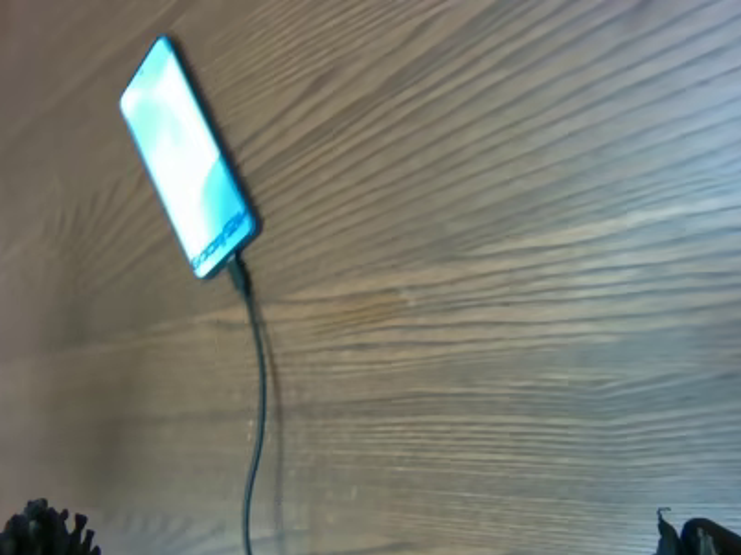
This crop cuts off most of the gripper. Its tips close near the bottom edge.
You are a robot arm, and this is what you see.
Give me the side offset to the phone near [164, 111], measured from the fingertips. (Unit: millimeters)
About 157 mm to the left.
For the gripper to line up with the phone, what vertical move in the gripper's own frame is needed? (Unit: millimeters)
Roughly 37 mm up.
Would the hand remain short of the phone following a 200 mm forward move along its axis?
yes
